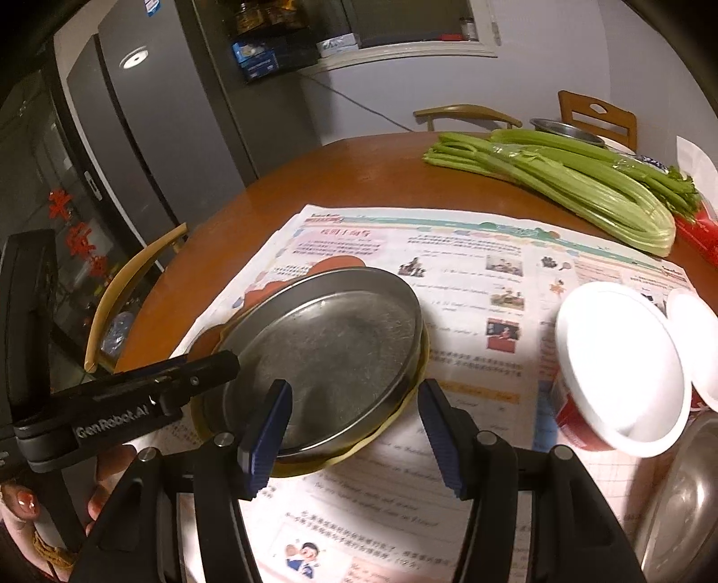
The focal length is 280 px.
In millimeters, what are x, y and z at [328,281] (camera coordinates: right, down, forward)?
(-20, -22, 193)

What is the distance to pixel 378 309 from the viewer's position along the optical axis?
174 millimetres

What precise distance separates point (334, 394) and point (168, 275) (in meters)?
0.36

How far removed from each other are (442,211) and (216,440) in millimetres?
302

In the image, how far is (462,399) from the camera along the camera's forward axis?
153 millimetres

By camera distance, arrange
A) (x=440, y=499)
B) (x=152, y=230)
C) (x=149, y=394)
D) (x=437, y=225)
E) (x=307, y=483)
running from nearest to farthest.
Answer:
(x=149, y=394)
(x=440, y=499)
(x=307, y=483)
(x=437, y=225)
(x=152, y=230)

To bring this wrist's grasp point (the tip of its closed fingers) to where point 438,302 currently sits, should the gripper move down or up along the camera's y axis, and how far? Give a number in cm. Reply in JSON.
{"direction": "up", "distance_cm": 4.5}

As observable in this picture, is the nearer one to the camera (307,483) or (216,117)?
(307,483)

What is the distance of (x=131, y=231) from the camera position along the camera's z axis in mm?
1132

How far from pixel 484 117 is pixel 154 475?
1.38 meters

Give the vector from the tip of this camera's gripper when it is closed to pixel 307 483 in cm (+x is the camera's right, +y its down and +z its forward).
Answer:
(-3.0, 6.4, 1.0)

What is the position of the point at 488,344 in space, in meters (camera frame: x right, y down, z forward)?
(0.090, 0.021, 0.172)

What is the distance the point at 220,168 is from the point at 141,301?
115.2 centimetres

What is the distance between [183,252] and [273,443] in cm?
42.3

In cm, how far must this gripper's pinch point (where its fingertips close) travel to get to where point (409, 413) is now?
4.7

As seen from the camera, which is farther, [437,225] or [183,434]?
[437,225]

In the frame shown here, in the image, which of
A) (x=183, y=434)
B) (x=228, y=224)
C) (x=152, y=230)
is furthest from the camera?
(x=152, y=230)

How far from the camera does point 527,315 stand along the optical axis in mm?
178

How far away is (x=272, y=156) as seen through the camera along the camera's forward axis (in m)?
0.89

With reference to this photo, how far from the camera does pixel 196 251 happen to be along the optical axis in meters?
0.37

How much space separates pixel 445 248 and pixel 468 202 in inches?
4.05

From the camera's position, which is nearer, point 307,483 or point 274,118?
point 307,483

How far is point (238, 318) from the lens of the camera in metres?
0.19

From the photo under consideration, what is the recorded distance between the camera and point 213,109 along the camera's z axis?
0.58 meters

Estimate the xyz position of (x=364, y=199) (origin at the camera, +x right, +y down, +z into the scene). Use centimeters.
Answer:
(1.1, -15.3, 34.6)

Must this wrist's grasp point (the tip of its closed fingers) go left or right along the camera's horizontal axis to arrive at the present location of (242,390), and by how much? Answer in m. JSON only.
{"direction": "left", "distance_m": 0.074}

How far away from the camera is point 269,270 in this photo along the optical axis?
0.931 feet
